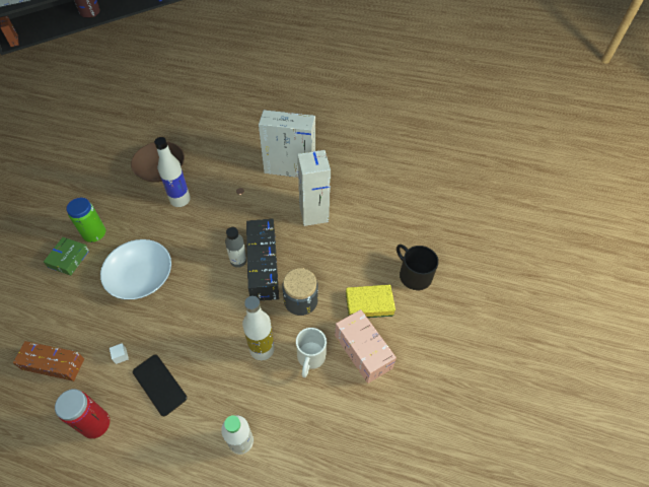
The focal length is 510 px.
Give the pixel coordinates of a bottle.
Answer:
[235, 248]

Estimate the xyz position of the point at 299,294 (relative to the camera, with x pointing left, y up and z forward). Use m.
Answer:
(0.058, -0.119, 1.179)

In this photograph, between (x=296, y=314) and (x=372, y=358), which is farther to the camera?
(x=296, y=314)

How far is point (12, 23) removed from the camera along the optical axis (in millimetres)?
1947

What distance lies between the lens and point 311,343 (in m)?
1.210

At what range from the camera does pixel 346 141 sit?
1.601 meters

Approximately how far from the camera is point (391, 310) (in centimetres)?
123.4

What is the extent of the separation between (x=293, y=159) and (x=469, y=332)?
661 mm

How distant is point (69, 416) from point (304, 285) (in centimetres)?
55.9

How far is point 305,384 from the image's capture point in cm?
115.8

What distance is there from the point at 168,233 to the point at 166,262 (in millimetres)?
111

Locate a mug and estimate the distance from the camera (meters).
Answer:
(310, 345), 1.207 meters

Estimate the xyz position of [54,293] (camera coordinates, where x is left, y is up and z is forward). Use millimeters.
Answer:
(699, -130, 1276)

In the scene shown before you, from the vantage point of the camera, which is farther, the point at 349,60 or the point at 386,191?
the point at 349,60

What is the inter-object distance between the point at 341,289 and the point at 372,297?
0.295 ft

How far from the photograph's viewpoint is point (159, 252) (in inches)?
52.32

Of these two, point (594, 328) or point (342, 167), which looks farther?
point (342, 167)

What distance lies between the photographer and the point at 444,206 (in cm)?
145.8

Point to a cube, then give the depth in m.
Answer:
[119,353], 1.157 m

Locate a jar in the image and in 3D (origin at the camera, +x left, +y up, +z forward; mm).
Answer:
(82, 413), at (476, -335, 973)

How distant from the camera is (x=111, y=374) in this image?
1.158 meters
